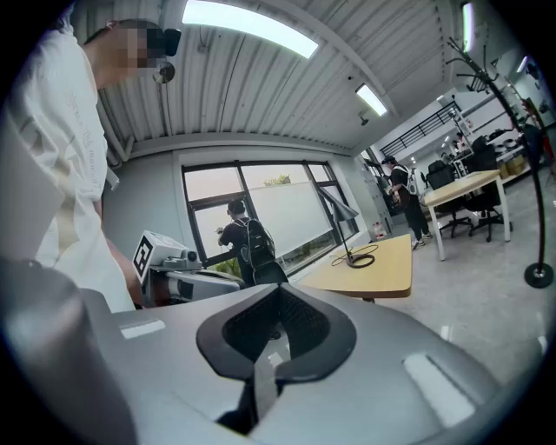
Estimate how far from the lens the lamp at (x=342, y=207) is. Round it. About 0.7 m
Who's closer to the camera, the point at (x=209, y=255) or the point at (x=318, y=176)? The point at (x=209, y=255)
What depth does the camera see the point at (x=321, y=145) at? Round it. About 3.0 m
How much farther into the scene does the point at (x=348, y=145) lie than the point at (x=295, y=260)? Round it. About 1.3 m
Tell me the distance from the viewpoint to the point at (x=224, y=172). Round it. About 2.1 m
I'm checking: the point at (x=393, y=225) further than 7 m from the camera? No
Please give distance of the point at (x=318, y=176) from the lamp at (x=342, y=207). Round it. About 2.9 m
